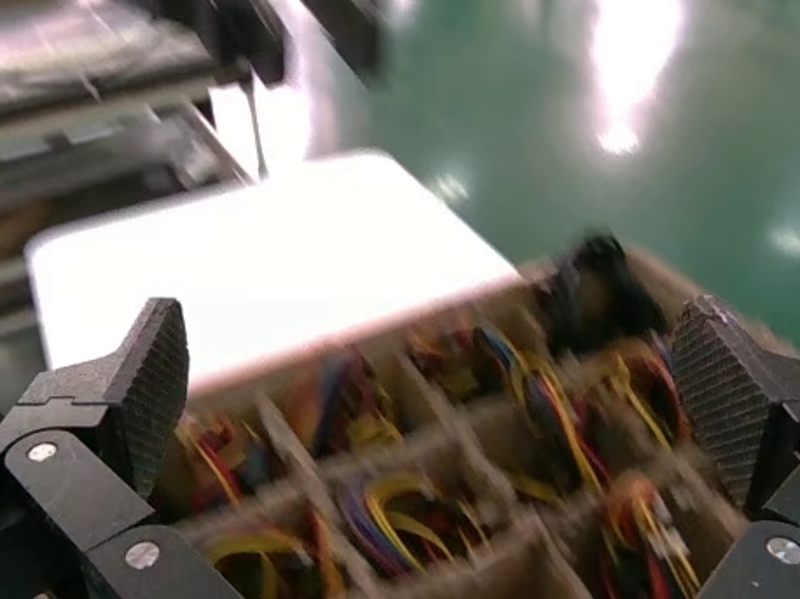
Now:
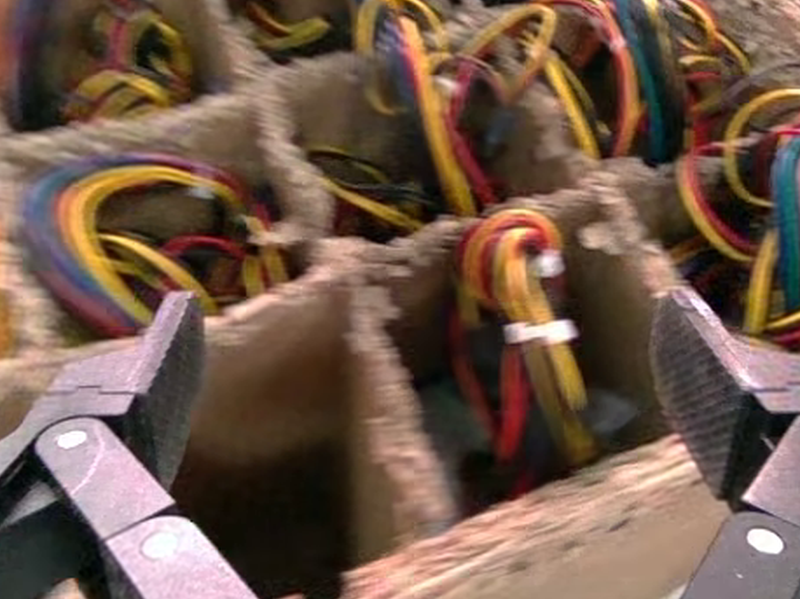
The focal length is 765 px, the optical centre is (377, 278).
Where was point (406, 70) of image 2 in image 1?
[549, 405]
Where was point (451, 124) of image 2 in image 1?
[579, 438]
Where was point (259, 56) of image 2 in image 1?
[452, 409]
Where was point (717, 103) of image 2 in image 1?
hidden
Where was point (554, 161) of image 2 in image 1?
[646, 456]
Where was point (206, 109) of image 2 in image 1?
[430, 442]
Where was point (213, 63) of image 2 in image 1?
[423, 415]
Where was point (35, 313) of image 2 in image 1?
[364, 572]
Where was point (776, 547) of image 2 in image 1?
on the gripper
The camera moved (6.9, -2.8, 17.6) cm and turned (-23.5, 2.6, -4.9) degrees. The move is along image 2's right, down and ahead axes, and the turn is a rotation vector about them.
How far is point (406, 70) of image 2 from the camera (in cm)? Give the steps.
In image 1: (549, 405)
Lens distortion: small
With the camera's turn undone = (549, 405) rotated by (23.5, -2.6, 4.9) degrees = (517, 100)
Disparity in x = 517 − 406 = 111 px
Pixels from centre = 517 − 377 = 140 px
Depth = (focal length × move right − pixels from centre × move ahead) / disparity = (765 × 6.9 − 140 × 17.6) / 111 = (5278.5 − 2464) / 111 = 2814.5 / 111 = 25.4 cm
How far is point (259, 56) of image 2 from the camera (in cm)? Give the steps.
In image 1: (452, 409)
Lens distortion: small
With the camera's turn undone = (452, 409) rotated by (23.5, -2.6, 4.9) degrees = (420, 95)
Disparity in x = 420 − 259 = 161 px
Pixels from centre = 420 − 377 = 43 px
Depth = (focal length × move right − pixels from centre × move ahead) / disparity = (765 × 6.9 − 43 × 17.6) / 161 = (5278.5 − 756.8) / 161 = 4521.7 / 161 = 28.1 cm
